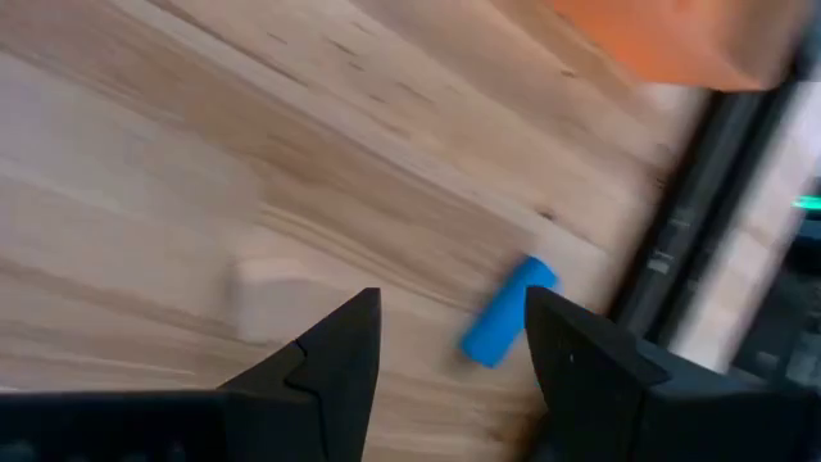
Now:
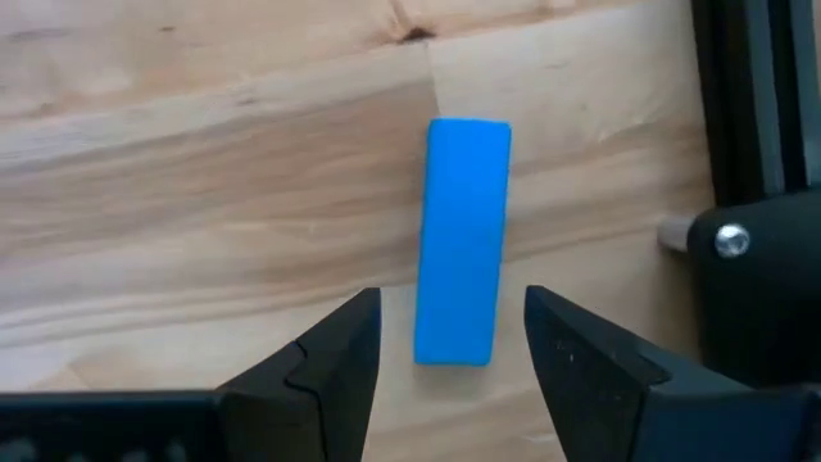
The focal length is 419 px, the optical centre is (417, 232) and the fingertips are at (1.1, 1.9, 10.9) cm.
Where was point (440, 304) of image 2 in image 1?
[490, 333]
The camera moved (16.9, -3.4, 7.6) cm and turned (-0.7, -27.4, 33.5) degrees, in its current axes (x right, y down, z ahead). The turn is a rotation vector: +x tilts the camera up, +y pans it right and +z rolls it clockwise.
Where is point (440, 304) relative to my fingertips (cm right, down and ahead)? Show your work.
Match in image 1: (490, 333)
Lens distortion: small
Corrected for the turn = (490, 333) rotated by (0.7, 27.4, -33.5) degrees = (783, 214)
Parallax in x = 783 − 440 = 343 px
Pixels from centre = 783 − 417 = 366 px
Depth = (focal length × move right − pixels from centre × move ahead) / parallax = (419 × 16.9 − 366 × 7.6) / 343 = (7081.1 − 2781.6) / 343 = 4299.5 / 343 = 12.5 cm
Right of the camera = (x − centre x) × depth / focal length = (440 − 417) × 12.5 / 419 = 0.7 cm
Down from the camera = (y − centre y) × depth / focal length = (304 − 232) × 12.5 / 419 = 2.1 cm
From the fingertips = (right, down, depth) − fingertips = (0.7, 2.1, 12.5) − (1.1, 1.9, 10.9) = (-0.4, 0.2, 1.6) cm
Between the fingers? maybe
